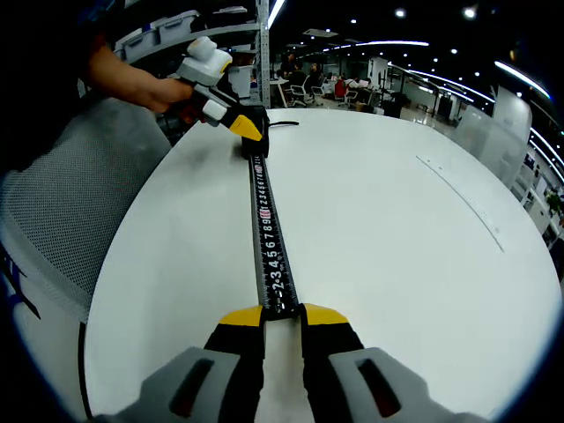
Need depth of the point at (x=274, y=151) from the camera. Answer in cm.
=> 32.8 cm
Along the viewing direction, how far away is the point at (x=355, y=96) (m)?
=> 4.056 m
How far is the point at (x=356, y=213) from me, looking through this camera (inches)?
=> 8.1 in
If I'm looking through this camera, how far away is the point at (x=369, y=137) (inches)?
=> 16.1 in
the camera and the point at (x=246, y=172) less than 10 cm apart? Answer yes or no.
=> no
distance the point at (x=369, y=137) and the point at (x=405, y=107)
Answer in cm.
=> 588.4 cm
